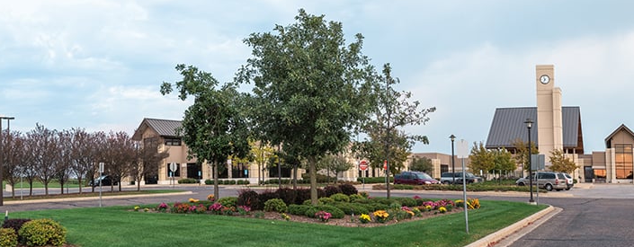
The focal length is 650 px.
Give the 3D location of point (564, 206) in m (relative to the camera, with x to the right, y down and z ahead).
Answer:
(12.40, 4.16, 33.99)

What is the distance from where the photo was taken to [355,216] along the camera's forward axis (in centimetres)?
2071

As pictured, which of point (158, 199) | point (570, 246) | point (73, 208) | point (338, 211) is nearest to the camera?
point (570, 246)

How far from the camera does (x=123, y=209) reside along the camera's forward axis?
2488cm

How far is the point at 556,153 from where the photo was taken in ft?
241

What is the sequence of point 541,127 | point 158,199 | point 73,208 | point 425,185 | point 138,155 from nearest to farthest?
point 73,208 < point 158,199 < point 138,155 < point 425,185 < point 541,127

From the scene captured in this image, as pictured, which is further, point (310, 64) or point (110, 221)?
point (310, 64)

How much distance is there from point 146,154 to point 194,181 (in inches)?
1050

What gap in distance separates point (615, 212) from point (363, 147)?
11.4m

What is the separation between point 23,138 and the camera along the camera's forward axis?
1663 inches

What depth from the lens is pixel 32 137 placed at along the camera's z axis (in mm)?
42799

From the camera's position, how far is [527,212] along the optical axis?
2611 cm

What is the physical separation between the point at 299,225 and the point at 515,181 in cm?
5041

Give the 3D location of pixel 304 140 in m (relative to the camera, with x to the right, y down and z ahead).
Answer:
(-0.46, 0.60, 23.27)

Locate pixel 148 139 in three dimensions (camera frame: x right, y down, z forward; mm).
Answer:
(-19111, 1838, 73261)

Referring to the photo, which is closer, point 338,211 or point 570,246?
point 570,246

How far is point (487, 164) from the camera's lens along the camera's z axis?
64260mm

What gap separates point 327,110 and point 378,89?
2.99 m

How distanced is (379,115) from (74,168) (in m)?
23.8

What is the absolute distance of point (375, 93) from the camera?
78.2 feet

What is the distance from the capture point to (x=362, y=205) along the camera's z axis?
22143 mm

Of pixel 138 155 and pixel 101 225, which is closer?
pixel 101 225

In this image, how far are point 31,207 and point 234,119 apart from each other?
12533 mm
